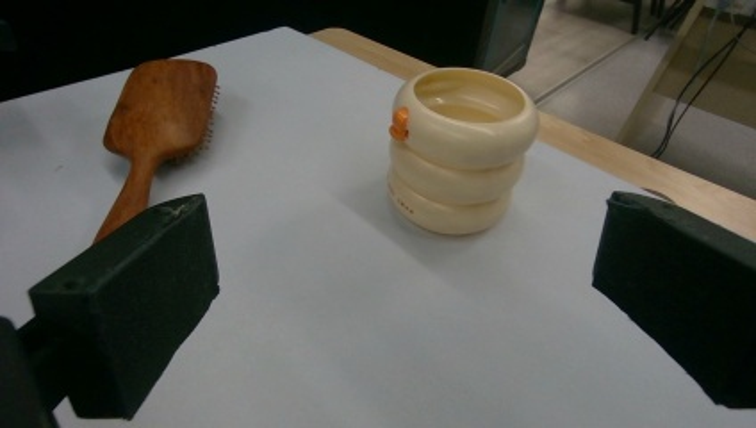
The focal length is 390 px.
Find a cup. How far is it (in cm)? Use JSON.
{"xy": [459, 152], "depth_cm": 24.8}
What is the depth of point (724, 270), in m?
0.06
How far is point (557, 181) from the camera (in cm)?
36.7
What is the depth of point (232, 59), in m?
0.51
